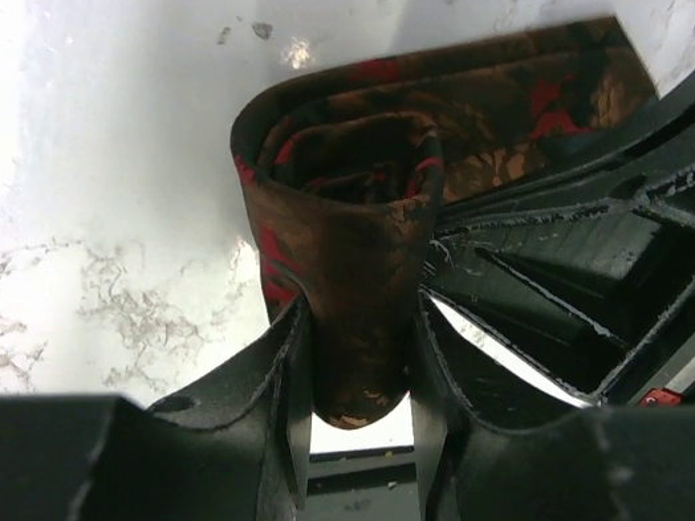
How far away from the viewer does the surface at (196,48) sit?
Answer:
15.2 centimeters.
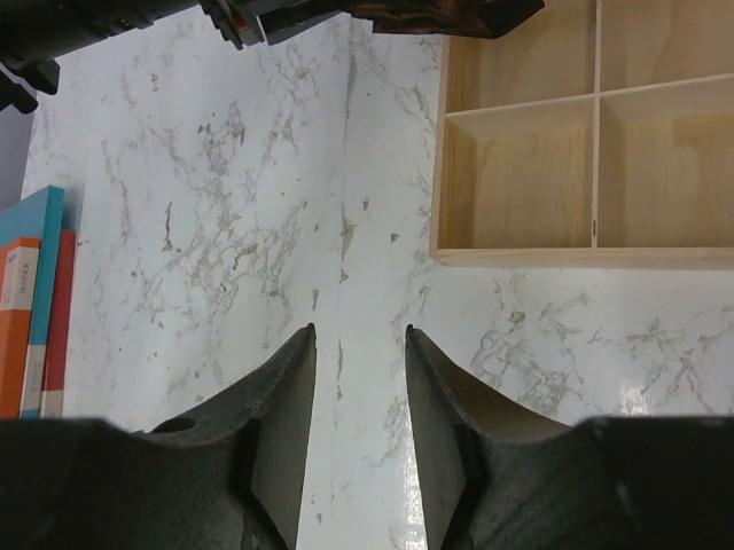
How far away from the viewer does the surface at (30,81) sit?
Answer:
23.4 centimeters.
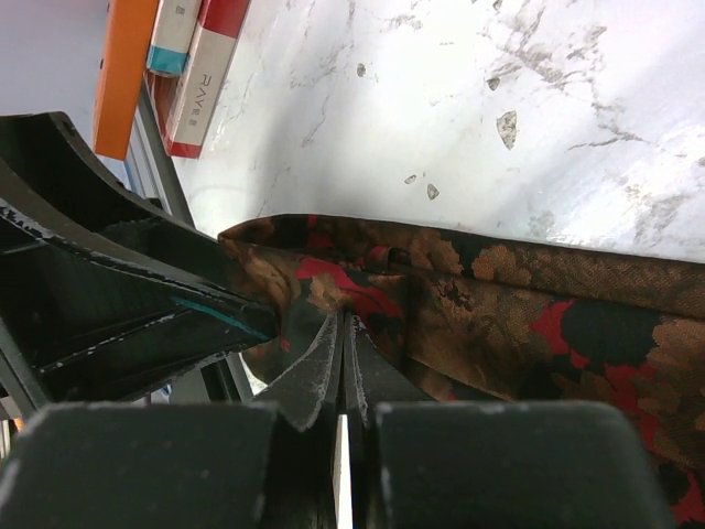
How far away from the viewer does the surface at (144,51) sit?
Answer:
25.1 centimeters.
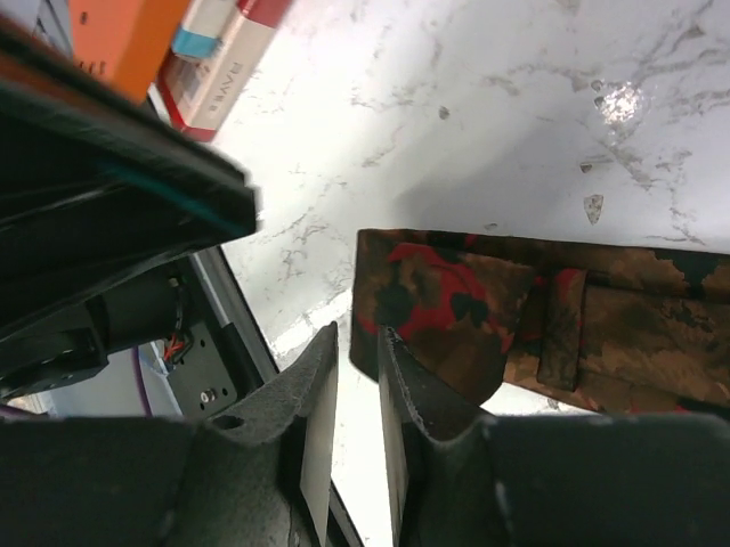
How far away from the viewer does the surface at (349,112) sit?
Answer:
22.7 centimeters.
